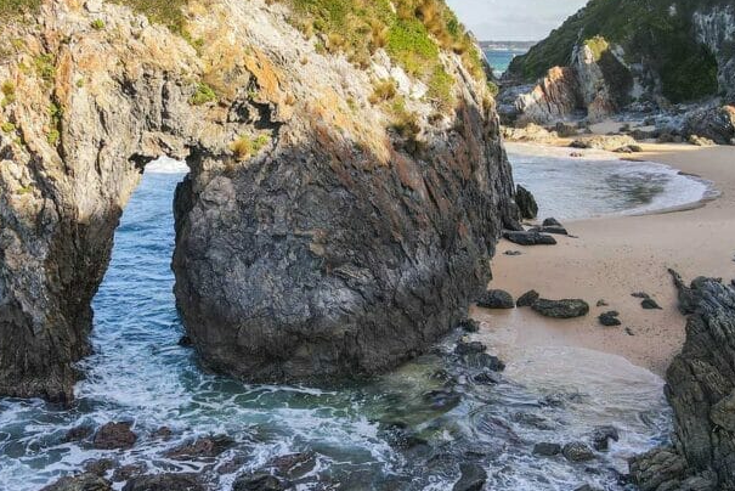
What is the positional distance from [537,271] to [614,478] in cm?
1192

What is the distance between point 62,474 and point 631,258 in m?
20.3

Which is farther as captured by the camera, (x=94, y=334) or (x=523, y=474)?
(x=94, y=334)

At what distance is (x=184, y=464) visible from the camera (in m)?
14.9

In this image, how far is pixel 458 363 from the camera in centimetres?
1952

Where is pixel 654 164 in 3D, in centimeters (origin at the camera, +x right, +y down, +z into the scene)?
(1770, -511, 4800)

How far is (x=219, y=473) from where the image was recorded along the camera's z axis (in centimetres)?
1466

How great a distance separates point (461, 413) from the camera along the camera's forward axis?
17.1 m

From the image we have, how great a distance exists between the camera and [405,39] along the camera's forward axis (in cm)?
2155

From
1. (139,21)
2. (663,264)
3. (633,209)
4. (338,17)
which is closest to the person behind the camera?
(139,21)

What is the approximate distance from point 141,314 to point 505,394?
11.3m

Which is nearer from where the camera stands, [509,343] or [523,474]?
[523,474]

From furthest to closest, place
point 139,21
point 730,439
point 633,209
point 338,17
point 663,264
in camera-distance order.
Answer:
1. point 633,209
2. point 663,264
3. point 338,17
4. point 139,21
5. point 730,439

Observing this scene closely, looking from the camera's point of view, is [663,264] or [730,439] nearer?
[730,439]

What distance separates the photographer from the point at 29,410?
16344 mm

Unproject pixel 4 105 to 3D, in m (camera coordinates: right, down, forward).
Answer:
(-7.71, -2.97, 14.95)

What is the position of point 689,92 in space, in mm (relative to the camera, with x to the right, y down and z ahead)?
(27540, -13246, 66433)

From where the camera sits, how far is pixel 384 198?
62.1 ft

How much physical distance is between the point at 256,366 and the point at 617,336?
395 inches

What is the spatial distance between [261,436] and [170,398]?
2.89 m

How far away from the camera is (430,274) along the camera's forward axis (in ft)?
66.1

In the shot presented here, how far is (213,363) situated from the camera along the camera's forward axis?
18543 millimetres

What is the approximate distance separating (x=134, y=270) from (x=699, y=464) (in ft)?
62.9
